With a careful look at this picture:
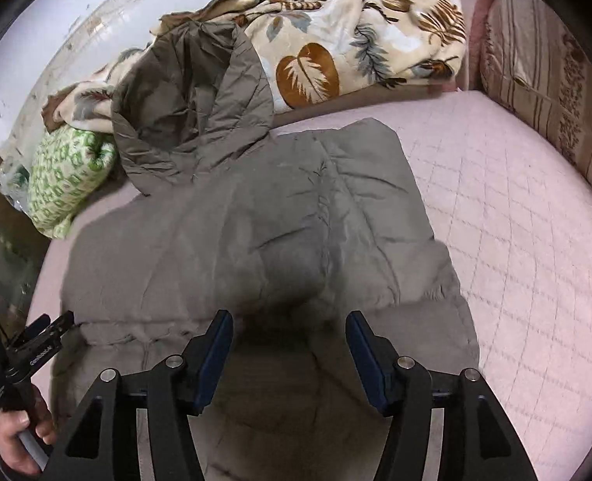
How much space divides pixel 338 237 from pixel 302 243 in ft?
0.080

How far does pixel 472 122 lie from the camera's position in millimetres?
283

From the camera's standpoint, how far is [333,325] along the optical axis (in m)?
0.148

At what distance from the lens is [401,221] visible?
0.521 feet

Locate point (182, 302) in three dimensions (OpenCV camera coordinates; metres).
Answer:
(-0.081, 0.044, 0.153)

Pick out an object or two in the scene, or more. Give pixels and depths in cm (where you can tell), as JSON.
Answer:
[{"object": "leaf-print blanket", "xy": [351, 42]}, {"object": "grey padded jacket", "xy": [254, 233], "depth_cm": 17.0}, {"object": "pink bed", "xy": [507, 237]}]

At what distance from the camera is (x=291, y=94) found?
14.21 inches

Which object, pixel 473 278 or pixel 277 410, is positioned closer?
pixel 277 410

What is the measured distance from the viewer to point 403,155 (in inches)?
7.87

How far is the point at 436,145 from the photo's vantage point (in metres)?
0.266

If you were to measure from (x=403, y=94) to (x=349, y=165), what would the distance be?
0.317 m

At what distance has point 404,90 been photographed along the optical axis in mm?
350

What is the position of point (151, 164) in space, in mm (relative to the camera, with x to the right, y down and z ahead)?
(-239, -130, 332)

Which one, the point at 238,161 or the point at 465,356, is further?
the point at 238,161

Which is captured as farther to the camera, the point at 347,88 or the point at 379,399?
the point at 347,88

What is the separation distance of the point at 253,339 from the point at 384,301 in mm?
93

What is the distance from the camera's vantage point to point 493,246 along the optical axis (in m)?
0.167

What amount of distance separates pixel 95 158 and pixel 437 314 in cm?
61.0
